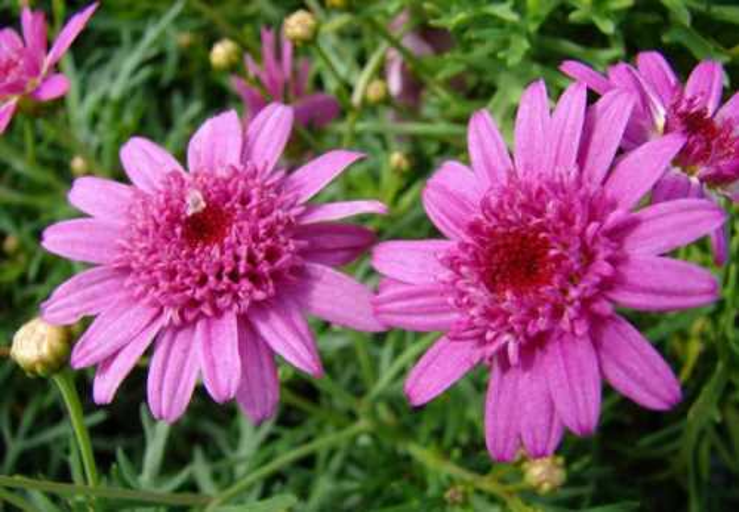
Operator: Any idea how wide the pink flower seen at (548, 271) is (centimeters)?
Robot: 5.0
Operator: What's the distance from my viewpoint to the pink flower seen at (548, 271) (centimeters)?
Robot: 18.3
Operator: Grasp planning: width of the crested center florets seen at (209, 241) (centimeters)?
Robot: 2.7
